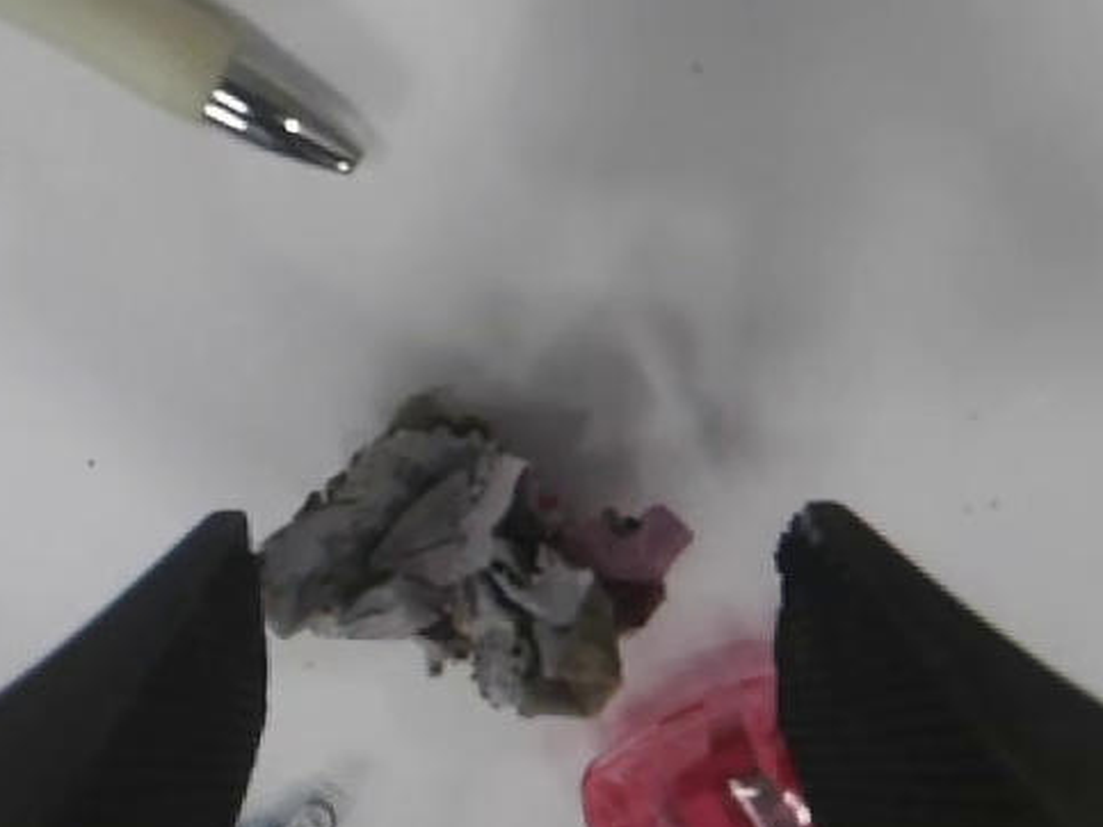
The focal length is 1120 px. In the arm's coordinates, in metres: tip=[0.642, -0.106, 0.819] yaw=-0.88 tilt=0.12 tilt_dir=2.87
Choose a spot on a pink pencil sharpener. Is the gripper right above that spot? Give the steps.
Pink pencil sharpener: at (695, 791)
Going straight down, the gripper lands at: (518, 498)
Gap right in the image ~ 0.023 m
Gap up in the image ~ -0.045 m
Image right, in the arm's axes = (cos(yaw), sin(yaw)) = (cos(-0.88), sin(-0.88)) = (0.637, -0.771)
Image up, in the arm's axes = (-sin(yaw), cos(yaw)) = (0.771, 0.637)
Move = gap right * image right + gap up * image up = 0.023 * (0.637, -0.771) + (-0.045) * (0.771, 0.637) = (-0.020, -0.046) m
Goal = tip + move = (0.642, -0.106) + (-0.020, -0.046) = (0.622, -0.152) m
Distance to move = sqrt((-0.020)**2 + (-0.046)**2) = 0.050 m
Lined up (within 0.02 m)? 0.050 >= 0.02, so no
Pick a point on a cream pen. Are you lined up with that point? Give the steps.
Cream pen: at (85, 19)
Going straight down, the gripper lands at: (518, 498)
Gap right in the image ~ -0.045 m
Gap up in the image ~ 0.050 m
Image right, in the arm's axes = (cos(yaw), sin(yaw)) = (cos(-0.88), sin(-0.88)) = (0.637, -0.771)
Image up, in the arm's axes = (-sin(yaw), cos(yaw)) = (0.771, 0.637)
Move = gap right * image right + gap up * image up = -0.045 * (0.637, -0.771) + 0.050 * (0.771, 0.637) = (0.010, 0.067) m
Goal = tip + move = (0.642, -0.106) + (0.010, 0.067) = (0.652, -0.039) m
Distance to move = sqrt(0.010**2 + 0.067**2) = 0.068 m
Lined up (within 0.02 m)? 0.068 >= 0.02, so no
